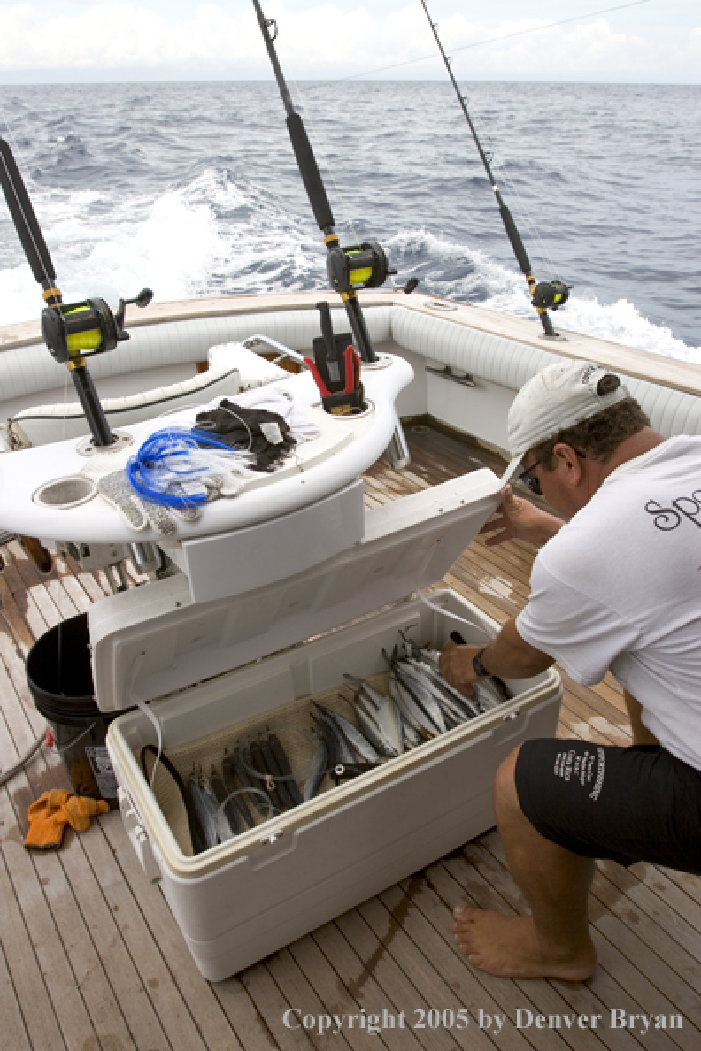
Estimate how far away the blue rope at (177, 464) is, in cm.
134.8
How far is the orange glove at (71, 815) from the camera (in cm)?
190.2
